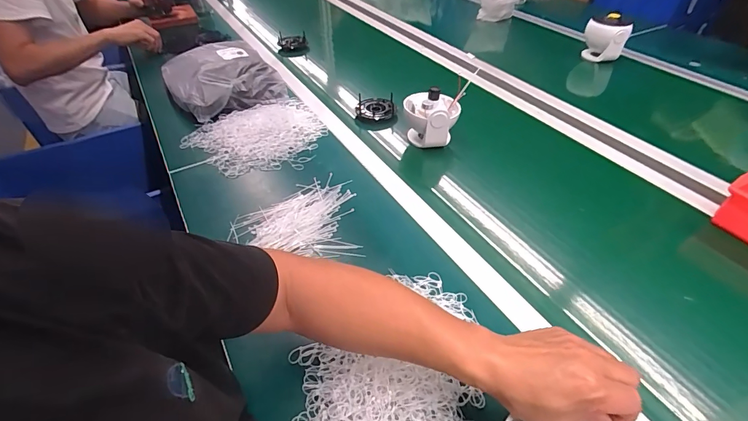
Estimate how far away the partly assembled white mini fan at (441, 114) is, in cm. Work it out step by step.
Edges: (434, 86), (434, 148)
Physical size ≈ 13.3 cm
Size in the image = 148 - 86 = 62 px
Focal length ≈ 380 px
Depth = focal length * physical size / size in the image = 380 * 13.3 / 62 = 81.5 cm
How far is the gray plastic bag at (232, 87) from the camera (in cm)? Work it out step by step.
Edges: (171, 98), (271, 67)
Physical size ≈ 27.2 cm
Size in the image = sqrt((271 - 171)^2 + (98 - 67)^2) = 105 px
Depth = focal length * physical size / size in the image = 380 * 27.2 / 105 = 98.4 cm
